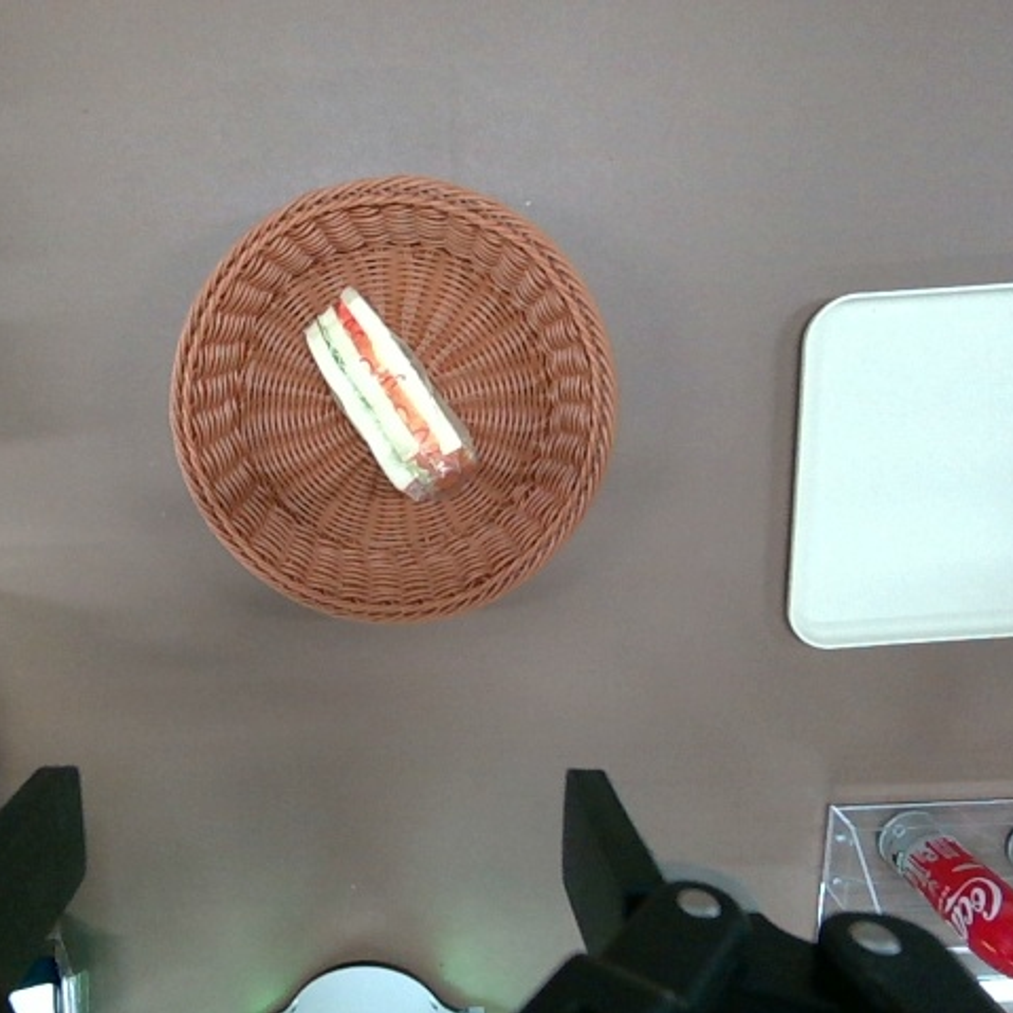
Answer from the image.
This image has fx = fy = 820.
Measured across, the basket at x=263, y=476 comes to 29 centimetres.
